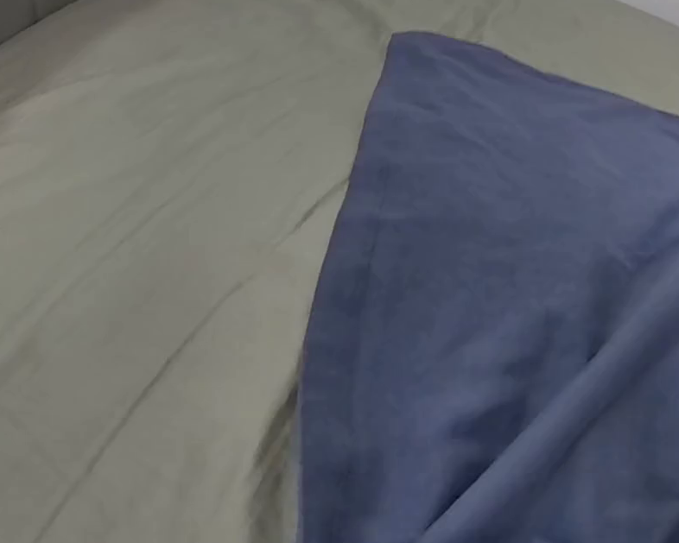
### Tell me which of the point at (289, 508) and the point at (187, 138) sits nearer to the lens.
The point at (289, 508)

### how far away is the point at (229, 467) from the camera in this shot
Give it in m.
0.142 m

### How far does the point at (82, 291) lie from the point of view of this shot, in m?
0.197 m

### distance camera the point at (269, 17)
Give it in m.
0.461 m

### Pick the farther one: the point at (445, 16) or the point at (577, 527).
The point at (445, 16)

